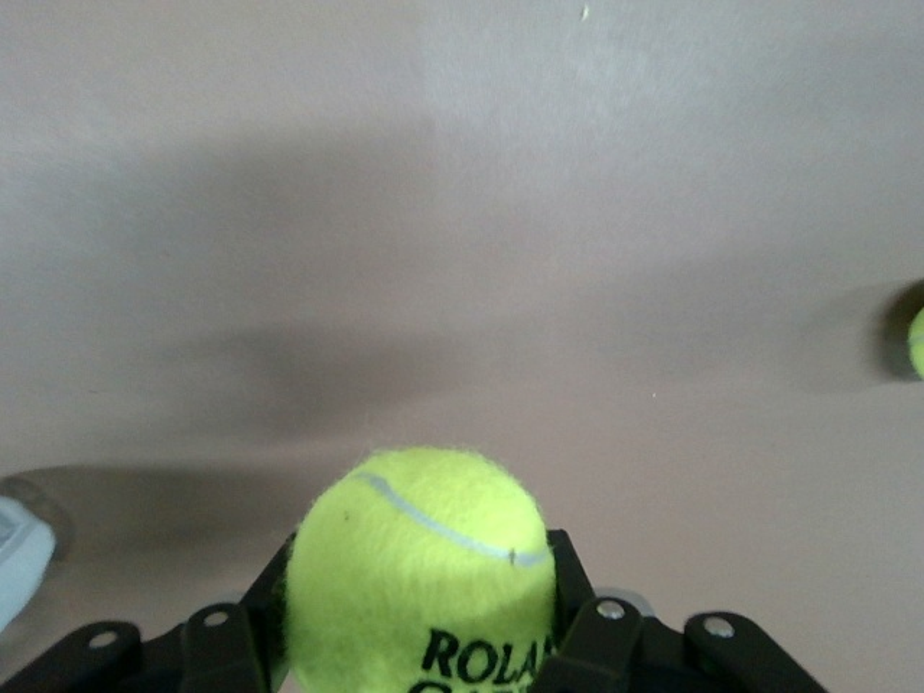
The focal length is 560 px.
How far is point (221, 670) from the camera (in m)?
0.09
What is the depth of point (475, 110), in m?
0.27
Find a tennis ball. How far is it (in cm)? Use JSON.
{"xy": [422, 566], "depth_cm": 10.6}
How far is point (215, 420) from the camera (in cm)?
32.1
